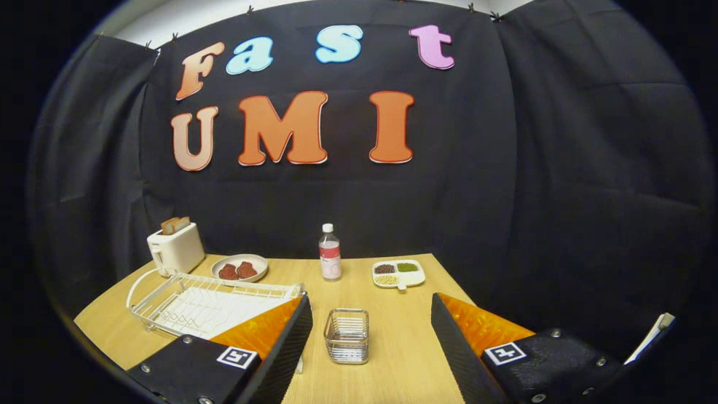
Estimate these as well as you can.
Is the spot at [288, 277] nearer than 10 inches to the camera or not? No.
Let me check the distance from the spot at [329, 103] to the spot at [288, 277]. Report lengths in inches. ~27.0 inches
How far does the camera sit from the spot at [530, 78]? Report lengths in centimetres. The camera is 61.5 centimetres from the spot at [530, 78].
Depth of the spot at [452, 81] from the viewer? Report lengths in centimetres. It's roughly 76.2 centimetres from the lens.
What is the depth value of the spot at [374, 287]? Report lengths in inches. The camera is 24.3 inches from the spot at [374, 287].
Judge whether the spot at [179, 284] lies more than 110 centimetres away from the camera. No.
